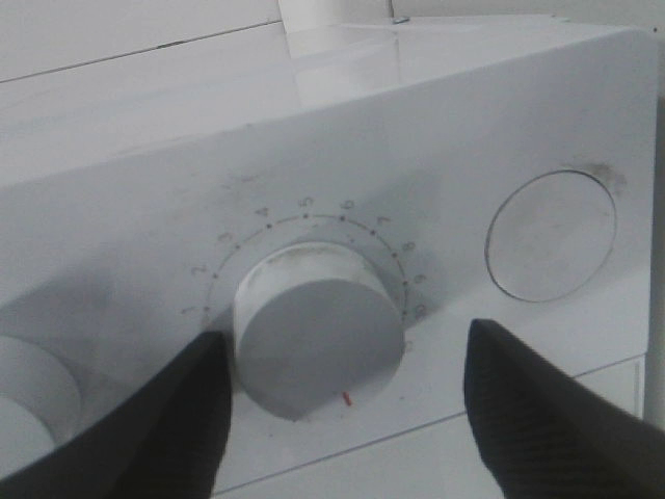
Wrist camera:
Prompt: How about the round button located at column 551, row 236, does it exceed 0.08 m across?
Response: no

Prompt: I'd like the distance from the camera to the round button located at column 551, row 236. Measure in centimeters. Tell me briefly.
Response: The round button located at column 551, row 236 is at a depth of 12.8 cm.

